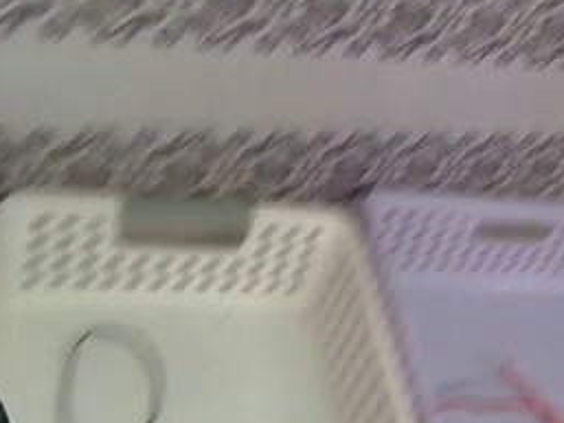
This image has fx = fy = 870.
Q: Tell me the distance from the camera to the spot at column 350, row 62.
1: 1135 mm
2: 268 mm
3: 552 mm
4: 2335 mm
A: 3
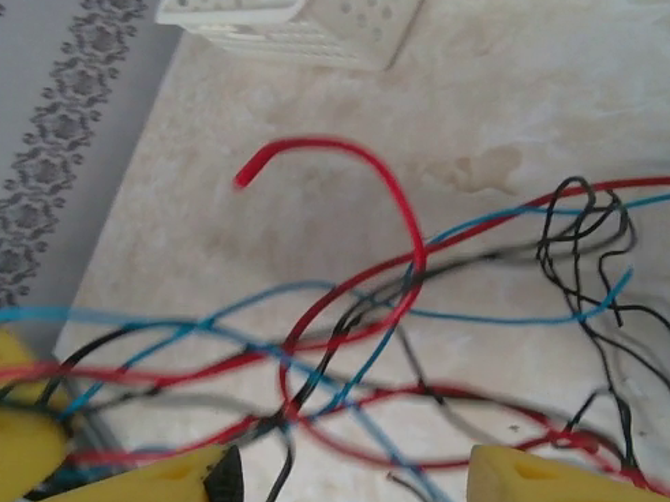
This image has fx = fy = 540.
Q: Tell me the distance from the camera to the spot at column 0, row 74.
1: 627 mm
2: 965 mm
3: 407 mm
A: 1
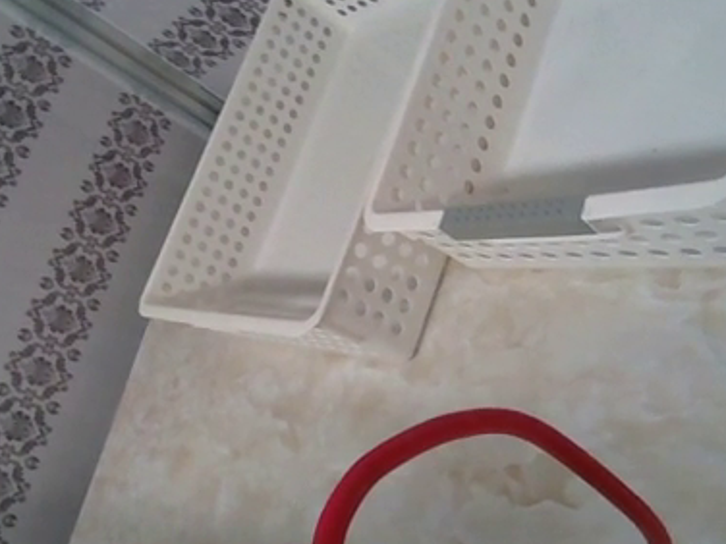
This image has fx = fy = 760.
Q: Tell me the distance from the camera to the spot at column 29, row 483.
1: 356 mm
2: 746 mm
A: 2
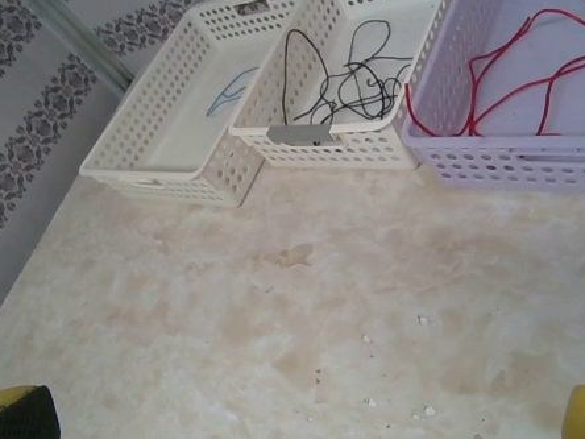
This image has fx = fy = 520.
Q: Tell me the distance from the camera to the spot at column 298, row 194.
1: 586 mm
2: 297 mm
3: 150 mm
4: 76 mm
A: 1
